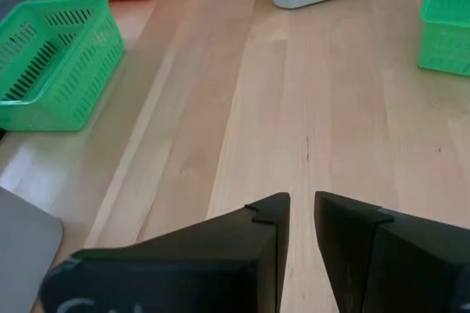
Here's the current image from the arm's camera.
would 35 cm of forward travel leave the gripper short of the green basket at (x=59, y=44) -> No.
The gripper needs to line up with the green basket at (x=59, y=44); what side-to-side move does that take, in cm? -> 28.3 cm left.
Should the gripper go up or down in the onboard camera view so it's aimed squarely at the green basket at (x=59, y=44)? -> Up.
